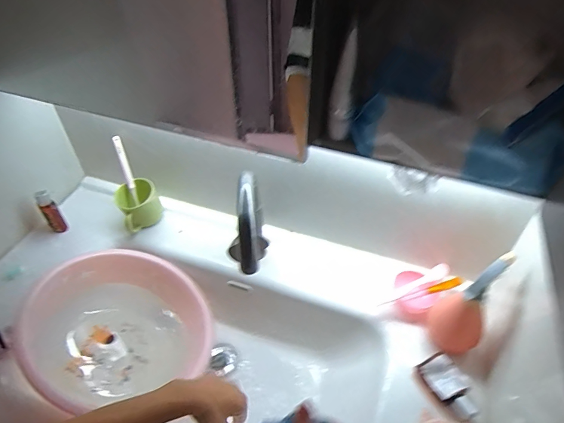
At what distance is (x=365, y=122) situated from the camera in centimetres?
47.4

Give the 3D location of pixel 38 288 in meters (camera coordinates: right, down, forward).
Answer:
(-0.452, 0.143, 0.732)

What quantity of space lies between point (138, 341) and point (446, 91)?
70.1 centimetres

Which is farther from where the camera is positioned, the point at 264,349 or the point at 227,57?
the point at 227,57

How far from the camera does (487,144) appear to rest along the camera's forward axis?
0.421 metres

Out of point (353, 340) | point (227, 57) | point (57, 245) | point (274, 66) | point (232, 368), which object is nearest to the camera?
point (353, 340)

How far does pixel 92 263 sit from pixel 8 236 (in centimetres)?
28.8

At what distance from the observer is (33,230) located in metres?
0.876

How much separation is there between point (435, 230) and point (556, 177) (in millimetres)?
256

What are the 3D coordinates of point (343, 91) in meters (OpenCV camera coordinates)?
(0.071, -0.140, 0.457)

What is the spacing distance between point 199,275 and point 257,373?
0.224 meters

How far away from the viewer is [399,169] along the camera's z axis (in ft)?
1.684

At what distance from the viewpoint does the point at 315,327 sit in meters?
0.736

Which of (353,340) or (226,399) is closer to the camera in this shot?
(226,399)

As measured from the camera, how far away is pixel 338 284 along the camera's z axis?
74.0cm

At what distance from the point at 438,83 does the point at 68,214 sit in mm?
836

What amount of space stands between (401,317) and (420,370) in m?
0.095

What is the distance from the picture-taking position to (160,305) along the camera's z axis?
0.802 meters

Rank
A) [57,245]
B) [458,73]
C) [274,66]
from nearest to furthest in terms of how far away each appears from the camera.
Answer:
1. [458,73]
2. [57,245]
3. [274,66]

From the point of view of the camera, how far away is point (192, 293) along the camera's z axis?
806 millimetres

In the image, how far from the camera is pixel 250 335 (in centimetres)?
77.8

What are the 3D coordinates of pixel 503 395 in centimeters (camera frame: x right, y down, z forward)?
(32.0, 26.6, 56.9)

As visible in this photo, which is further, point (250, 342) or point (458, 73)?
point (250, 342)
